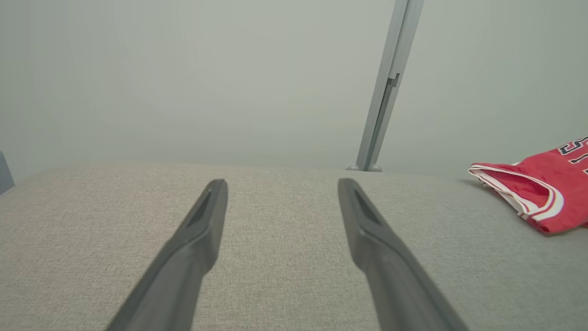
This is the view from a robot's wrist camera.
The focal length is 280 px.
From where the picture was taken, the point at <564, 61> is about 73.0 centimetres away.
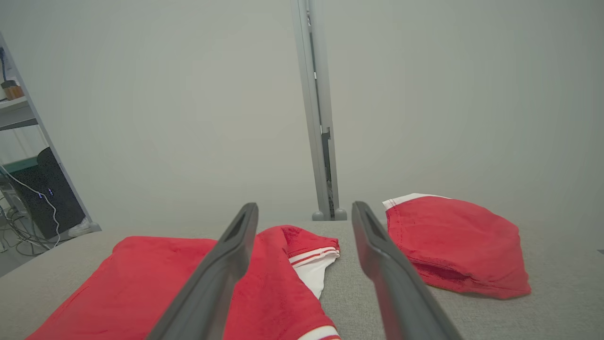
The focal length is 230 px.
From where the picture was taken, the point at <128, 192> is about 84.8 centimetres away.
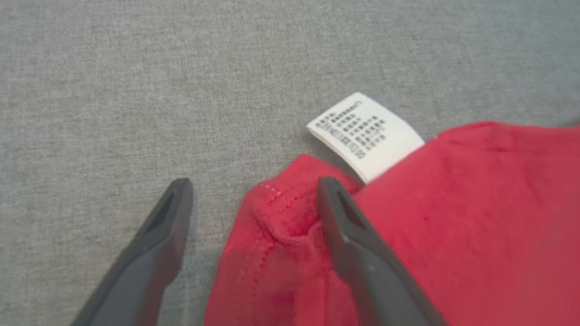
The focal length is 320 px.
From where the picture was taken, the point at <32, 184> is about 10.6 centimetres away.
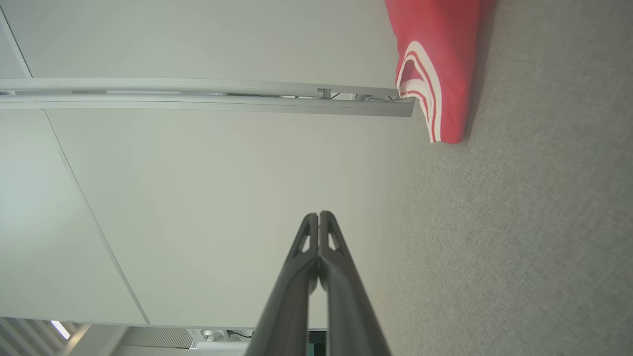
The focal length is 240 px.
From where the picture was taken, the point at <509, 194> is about 17.1 centimetres away.
